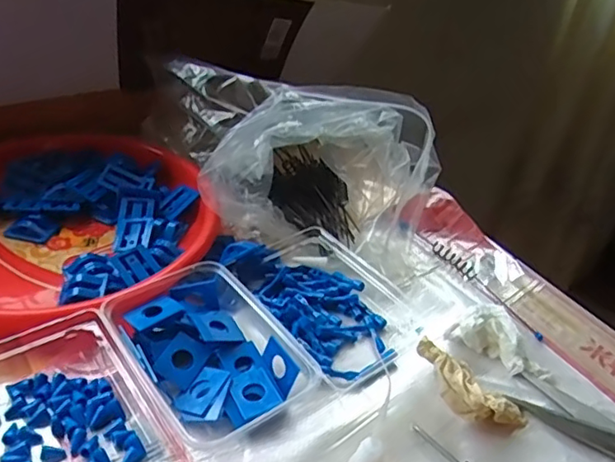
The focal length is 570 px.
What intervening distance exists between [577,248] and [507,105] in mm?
480

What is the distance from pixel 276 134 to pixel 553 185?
1.139 m

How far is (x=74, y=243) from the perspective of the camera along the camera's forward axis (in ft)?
1.885

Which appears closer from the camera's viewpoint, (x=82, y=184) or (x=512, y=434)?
(x=512, y=434)

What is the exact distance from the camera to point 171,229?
586 millimetres

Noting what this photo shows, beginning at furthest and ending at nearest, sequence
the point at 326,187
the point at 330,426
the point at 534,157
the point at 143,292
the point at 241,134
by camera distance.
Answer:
the point at 534,157 > the point at 326,187 > the point at 241,134 > the point at 143,292 > the point at 330,426

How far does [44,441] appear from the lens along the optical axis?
1.314ft

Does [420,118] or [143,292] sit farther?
[420,118]

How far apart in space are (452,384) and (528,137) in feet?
3.813

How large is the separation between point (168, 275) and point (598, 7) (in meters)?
1.184

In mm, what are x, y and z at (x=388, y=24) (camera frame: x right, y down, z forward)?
(199, -507, 1396)

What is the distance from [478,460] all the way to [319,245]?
9.76 inches

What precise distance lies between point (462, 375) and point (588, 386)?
5.54 inches

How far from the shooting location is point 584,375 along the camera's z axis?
0.498 m

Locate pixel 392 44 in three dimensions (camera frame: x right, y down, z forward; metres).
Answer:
(0.212, -0.469, 1.429)

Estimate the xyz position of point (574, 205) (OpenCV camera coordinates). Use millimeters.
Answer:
(708, -69, 1508)

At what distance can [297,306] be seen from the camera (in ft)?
1.696

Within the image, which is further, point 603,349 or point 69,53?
point 69,53

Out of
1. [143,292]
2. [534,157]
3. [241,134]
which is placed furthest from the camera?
[534,157]

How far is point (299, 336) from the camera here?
0.489 meters

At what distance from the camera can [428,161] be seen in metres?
0.629

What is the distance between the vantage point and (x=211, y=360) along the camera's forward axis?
463 mm

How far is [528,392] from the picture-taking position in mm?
476
